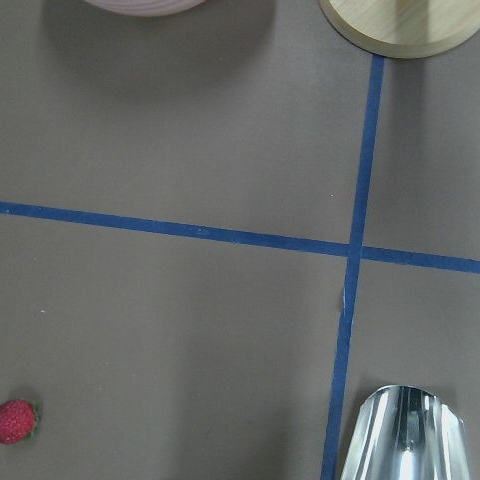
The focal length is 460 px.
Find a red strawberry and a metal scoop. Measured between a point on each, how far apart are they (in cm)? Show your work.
Red strawberry: at (11, 424), depth ~ 33.9 cm
Metal scoop: at (407, 435), depth ~ 32.0 cm
Gap in the image plane ~ 28.6 cm
Depth gap = 33.9 - 32.0 = 1.9 cm
Distance = sqrt(gap in the image plane**2 + depth gap**2) = sqrt(28.6**2 + 1.9**2) = 28.7 cm
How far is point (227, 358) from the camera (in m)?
0.354
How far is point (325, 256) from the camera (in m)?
0.354
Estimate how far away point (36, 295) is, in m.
0.373
